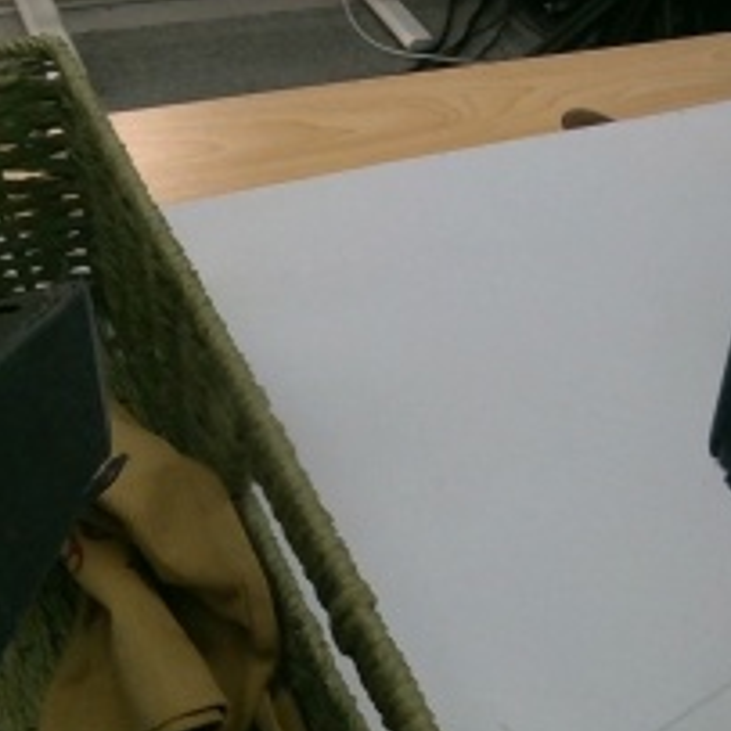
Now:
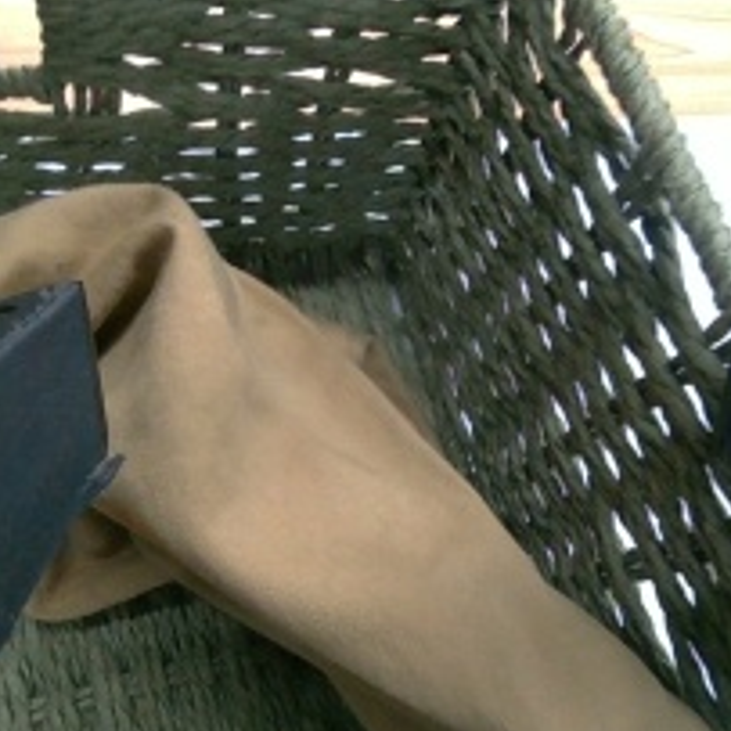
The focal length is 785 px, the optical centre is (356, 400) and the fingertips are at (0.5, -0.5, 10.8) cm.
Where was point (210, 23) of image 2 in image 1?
out of view
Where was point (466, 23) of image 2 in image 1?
[66, 131]
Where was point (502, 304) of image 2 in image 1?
[155, 322]
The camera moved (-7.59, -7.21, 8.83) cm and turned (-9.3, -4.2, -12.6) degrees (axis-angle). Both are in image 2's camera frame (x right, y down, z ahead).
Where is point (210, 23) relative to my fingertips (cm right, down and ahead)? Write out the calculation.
Same point in image 1: out of view, so can't triangulate
Estimated depth ~ 14.7 cm
Right of the camera = (x - centre x) * depth / focal length = (210 - 356) * 14.7 / 785 = -2.7 cm
Down from the camera = (y - centre y) * depth / focal length = (23 - 400) * 14.7 / 785 = -7.1 cm
Offset = (right, down, depth) - fingertips = (-2.7, -7.1, 14.7) - (0.5, -0.5, 10.8) = (-3.2, -6.6, 3.9) cm
Between the fingers? no
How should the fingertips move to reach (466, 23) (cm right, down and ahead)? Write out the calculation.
Same point in image 1: (66, 131)
Lens distortion: small
Without the rotation = (66, 131) rotated by (9.3, 4.2, 12.6) degrees = (193, -68)
Parallax in x = 193 - 466 = -273 px
Pixels from centre = 193 - 356 = -163 px
Depth = (focal length * move right - pixels from centre * move ahead) / parallax = (785 * (-7.59) - (-163) * 8.83) / (-273) = (-5958.15 - (-1439.29)) / (-273) = -4518.86 / (-273) = 16.6 cm
Right of the camera = (x - centre x) * depth / focal length = (466 - 356) * 16.6 / 785 = 2.3 cm
Down from the camera = (y - centre y) * depth / focal length = (23 - 400) * 16.6 / 785 = -8.0 cm
Offset = (right, down, depth) - fingertips = (2.3, -8.0, 16.6) - (0.5, -0.5, 10.8) = (1.8, -7.5, 5.8) cm
Between the fingers? no
